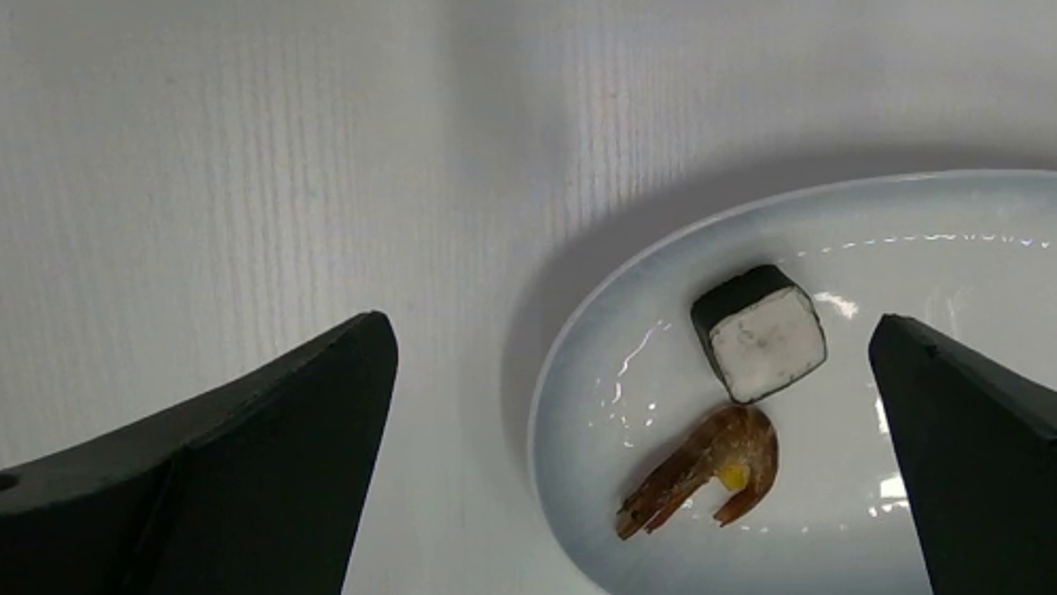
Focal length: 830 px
1. Using clock directions with 12 straight ahead, is the white square at (769, 339) nearer 9 o'clock or 3 o'clock for someone behind the camera facing the same way?
3 o'clock
2. If the white plate at (1028, 265) were shoved to the right across the picture, would it head toward the edge or the middle?
the edge
